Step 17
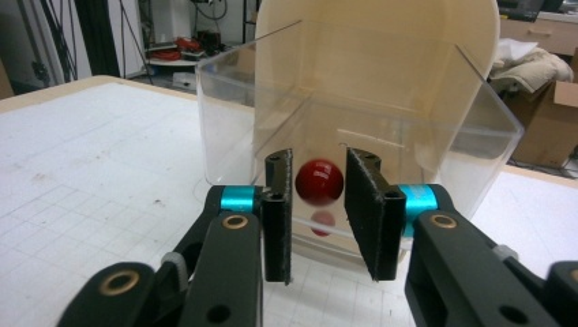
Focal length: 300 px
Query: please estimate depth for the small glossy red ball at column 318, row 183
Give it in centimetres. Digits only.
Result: 9.8
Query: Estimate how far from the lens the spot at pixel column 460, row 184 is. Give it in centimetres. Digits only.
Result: 9.7
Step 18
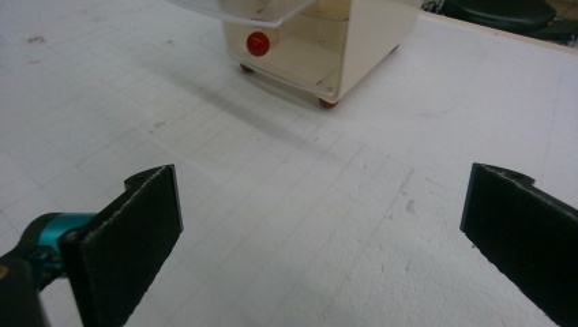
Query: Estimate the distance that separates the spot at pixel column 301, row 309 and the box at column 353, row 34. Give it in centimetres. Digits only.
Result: 17.0
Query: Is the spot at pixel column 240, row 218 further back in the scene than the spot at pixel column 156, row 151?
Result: nope
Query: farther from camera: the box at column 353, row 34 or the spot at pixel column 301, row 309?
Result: box at column 353, row 34
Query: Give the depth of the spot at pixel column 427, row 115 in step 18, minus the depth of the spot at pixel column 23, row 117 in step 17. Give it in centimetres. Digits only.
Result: -15.1
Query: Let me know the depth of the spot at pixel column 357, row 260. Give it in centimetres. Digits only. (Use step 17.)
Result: 24.5
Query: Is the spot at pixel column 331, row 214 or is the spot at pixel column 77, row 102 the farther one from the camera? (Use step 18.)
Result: spot at pixel column 77, row 102
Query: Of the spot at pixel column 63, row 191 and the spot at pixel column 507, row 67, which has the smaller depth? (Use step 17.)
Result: spot at pixel column 63, row 191
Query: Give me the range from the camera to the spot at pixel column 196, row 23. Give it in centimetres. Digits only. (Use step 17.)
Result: 301.5
